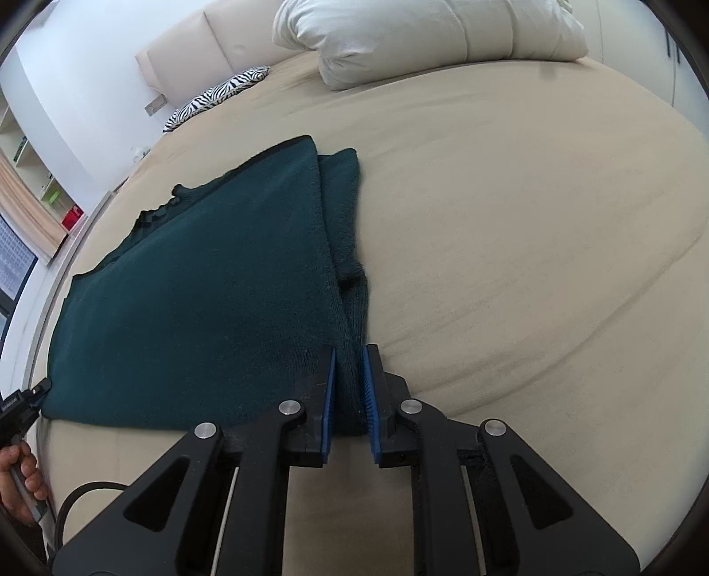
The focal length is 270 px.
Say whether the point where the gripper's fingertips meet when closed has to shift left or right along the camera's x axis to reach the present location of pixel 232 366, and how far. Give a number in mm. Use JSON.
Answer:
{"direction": "left", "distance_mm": 71}

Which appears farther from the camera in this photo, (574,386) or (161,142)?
(161,142)

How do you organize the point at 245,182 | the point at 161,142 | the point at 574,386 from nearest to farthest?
the point at 574,386 < the point at 245,182 < the point at 161,142

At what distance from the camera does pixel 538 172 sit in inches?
6.02

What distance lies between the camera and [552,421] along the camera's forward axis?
0.084m

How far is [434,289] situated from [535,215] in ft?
0.276

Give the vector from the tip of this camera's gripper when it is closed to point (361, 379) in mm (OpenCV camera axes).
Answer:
(4, 6, -9)

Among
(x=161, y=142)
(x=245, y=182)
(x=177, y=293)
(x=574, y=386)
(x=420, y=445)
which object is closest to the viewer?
(x=420, y=445)

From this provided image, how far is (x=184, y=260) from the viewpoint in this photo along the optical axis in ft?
0.707

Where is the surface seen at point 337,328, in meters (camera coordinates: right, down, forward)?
(-0.006, 0.021, 0.137)

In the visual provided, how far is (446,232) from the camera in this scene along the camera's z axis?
5.99 inches

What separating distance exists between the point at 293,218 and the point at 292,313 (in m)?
0.078

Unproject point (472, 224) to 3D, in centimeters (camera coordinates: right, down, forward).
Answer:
(7.2, -3.6, 14.9)

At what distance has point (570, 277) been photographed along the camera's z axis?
0.112m

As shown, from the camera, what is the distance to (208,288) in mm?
186

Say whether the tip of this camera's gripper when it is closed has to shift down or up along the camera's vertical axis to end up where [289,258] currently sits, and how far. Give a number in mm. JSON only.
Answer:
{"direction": "up", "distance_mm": 54}

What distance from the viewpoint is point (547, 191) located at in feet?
0.467

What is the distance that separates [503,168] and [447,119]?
0.311ft

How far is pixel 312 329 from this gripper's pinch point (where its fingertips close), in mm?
28

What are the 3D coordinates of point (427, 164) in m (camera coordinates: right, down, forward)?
(0.059, -0.093, 0.190)

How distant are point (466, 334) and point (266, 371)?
0.105 meters

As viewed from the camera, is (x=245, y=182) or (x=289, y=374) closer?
(x=289, y=374)

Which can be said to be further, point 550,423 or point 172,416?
point 172,416

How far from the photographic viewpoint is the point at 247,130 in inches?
15.00

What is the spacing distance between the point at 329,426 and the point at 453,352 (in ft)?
0.224

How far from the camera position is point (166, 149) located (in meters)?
0.651

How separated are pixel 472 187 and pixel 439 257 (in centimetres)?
6.3
